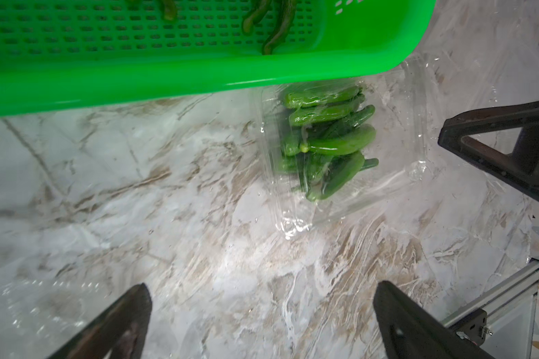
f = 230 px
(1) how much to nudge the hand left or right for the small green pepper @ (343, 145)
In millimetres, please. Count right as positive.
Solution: +79
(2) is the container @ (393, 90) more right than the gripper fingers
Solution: Yes.
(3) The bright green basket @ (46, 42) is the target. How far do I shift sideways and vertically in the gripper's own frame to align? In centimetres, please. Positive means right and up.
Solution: -15.9, +8.7
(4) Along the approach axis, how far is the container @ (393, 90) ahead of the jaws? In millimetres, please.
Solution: 243
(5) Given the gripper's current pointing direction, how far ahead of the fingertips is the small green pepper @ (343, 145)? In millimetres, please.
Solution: 148
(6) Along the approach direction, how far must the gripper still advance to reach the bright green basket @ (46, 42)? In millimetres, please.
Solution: 125
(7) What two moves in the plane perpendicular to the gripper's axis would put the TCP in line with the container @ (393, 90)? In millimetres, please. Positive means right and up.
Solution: +168, +33
